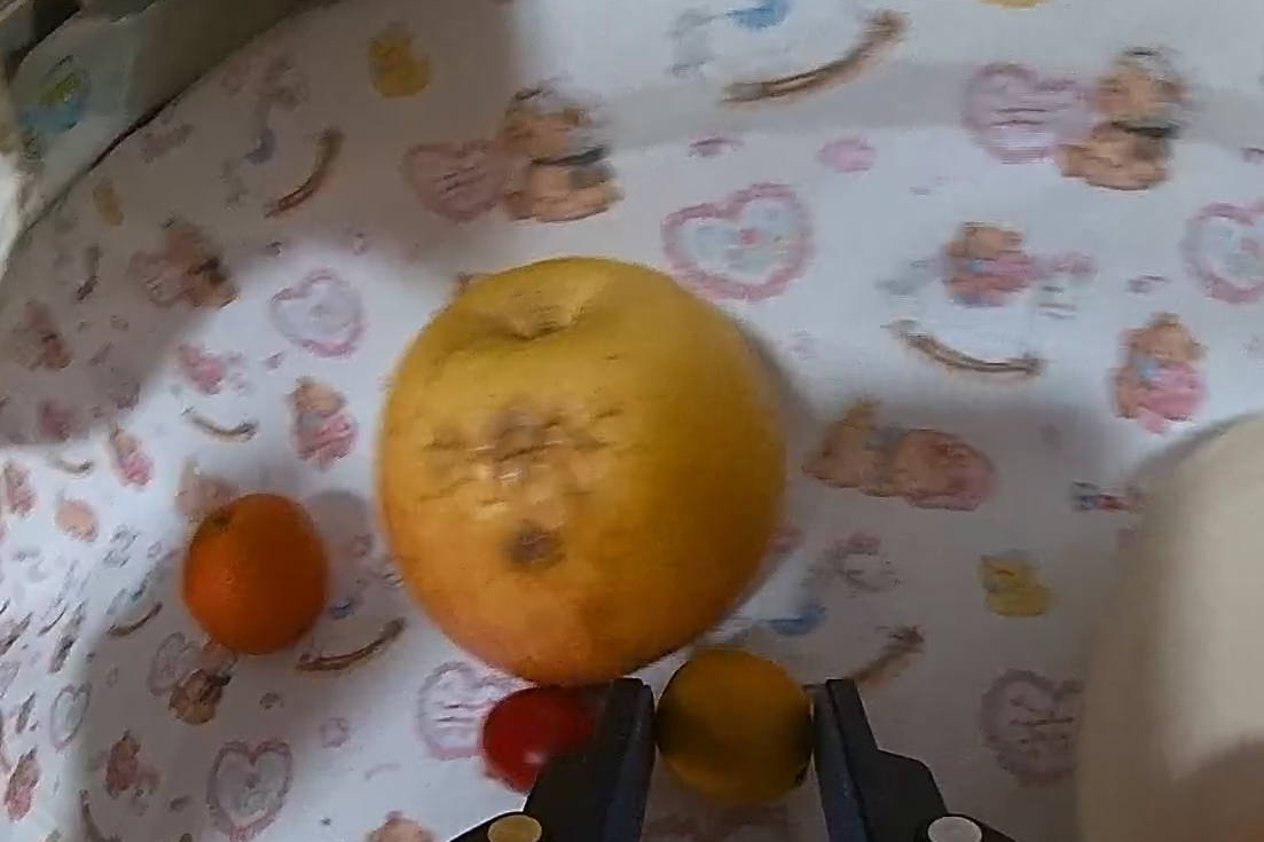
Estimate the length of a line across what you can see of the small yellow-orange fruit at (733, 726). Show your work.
Physical size ≈ 2.9 cm
Opposite edges: (720, 802), (748, 651)
Apparent size = √((748 - 720)² + (802 - 651)²) = 154 px
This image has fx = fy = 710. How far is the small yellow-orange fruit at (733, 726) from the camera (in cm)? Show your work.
Distance = focal length × physical size / apparent size = 710 × 2.9 / 154 = 13.4 cm
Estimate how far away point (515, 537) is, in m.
0.111
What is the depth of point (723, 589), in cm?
13.6
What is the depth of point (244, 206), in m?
0.152
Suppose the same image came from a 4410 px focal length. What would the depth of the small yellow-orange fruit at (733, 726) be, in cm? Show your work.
Distance = focal length × physical size / apparent size = 4410 × 2.9 / 154 = 83.0 cm
